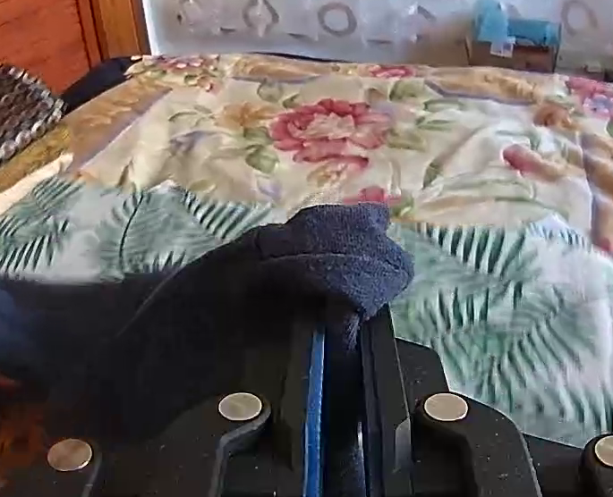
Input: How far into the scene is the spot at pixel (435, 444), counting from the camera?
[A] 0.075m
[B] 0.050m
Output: A
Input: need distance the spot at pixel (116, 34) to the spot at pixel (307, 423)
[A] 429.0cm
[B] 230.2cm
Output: B
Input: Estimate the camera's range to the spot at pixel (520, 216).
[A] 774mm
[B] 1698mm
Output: A
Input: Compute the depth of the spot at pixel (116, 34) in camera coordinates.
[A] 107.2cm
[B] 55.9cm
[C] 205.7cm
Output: C
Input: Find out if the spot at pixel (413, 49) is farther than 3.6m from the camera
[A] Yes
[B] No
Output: B
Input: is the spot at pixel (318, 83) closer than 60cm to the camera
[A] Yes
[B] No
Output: B
